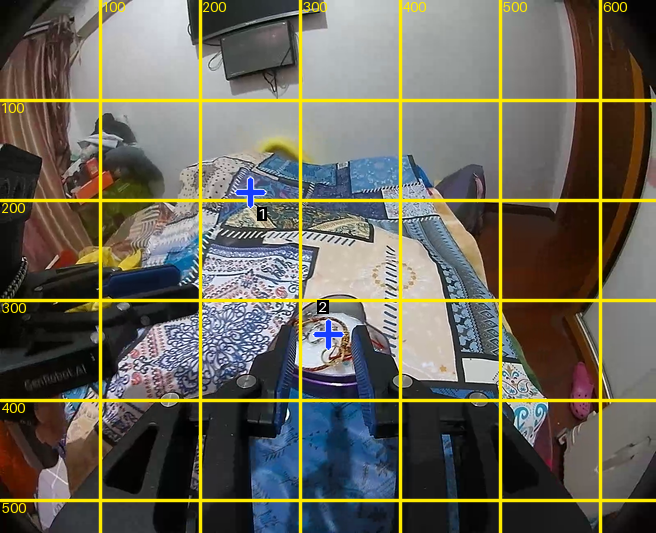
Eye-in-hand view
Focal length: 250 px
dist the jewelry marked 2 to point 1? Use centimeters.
about 48.8cm
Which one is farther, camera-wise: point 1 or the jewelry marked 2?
point 1
